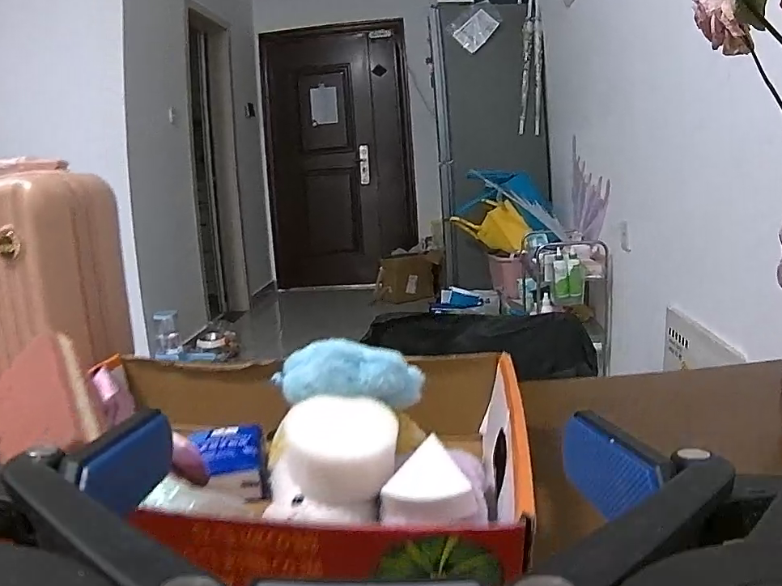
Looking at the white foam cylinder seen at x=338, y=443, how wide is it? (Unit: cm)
About 5.6cm.

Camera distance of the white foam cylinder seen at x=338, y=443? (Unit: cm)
About 29.7cm.

